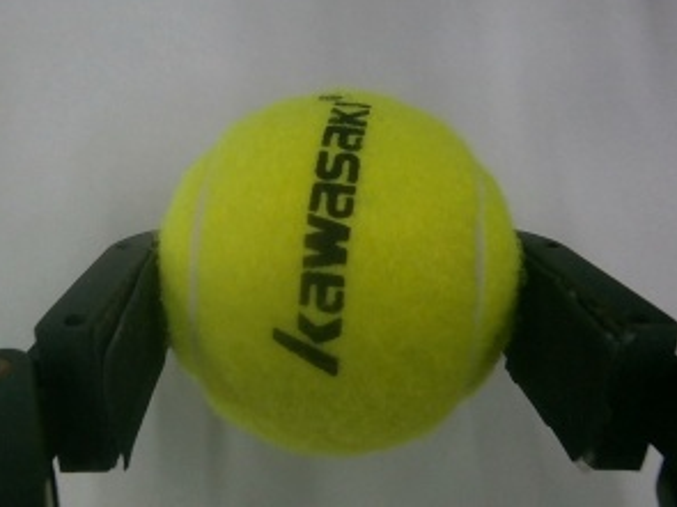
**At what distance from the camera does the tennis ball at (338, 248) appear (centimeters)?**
5.8 centimeters

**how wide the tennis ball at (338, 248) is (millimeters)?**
51 millimeters

